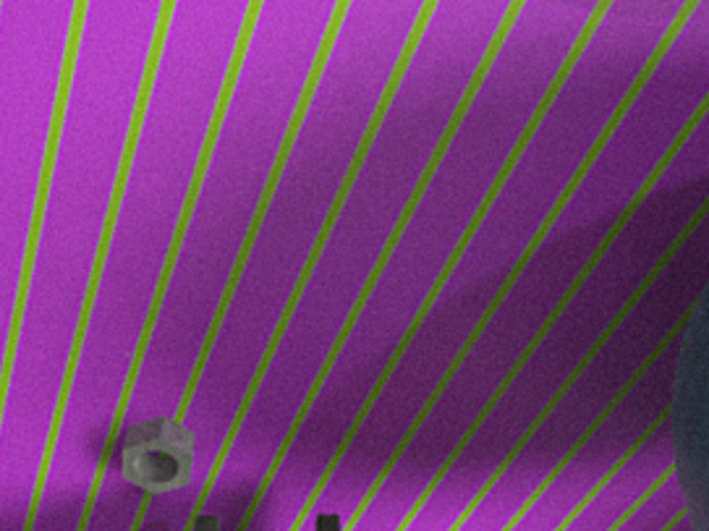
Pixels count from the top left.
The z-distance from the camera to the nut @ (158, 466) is 0.099 meters.
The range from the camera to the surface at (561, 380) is 0.101 meters.
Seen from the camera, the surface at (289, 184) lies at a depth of 0.083 meters.
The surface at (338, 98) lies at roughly 0.079 meters from the camera.
